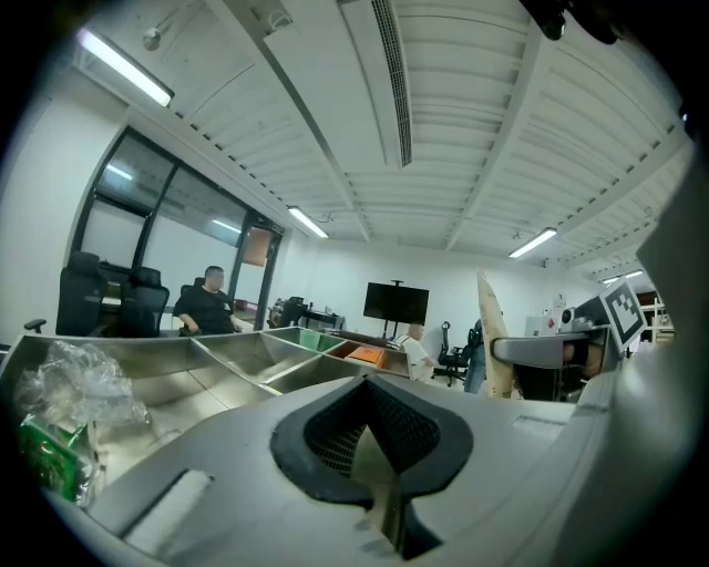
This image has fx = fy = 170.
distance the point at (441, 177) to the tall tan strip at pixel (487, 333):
2.3 m
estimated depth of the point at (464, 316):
3.3 m
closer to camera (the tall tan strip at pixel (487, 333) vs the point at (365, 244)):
The tall tan strip at pixel (487, 333)
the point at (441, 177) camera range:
1.7 m
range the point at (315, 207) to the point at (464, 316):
3.9 m
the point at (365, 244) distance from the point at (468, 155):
2.9 m
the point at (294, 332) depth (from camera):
0.6 m
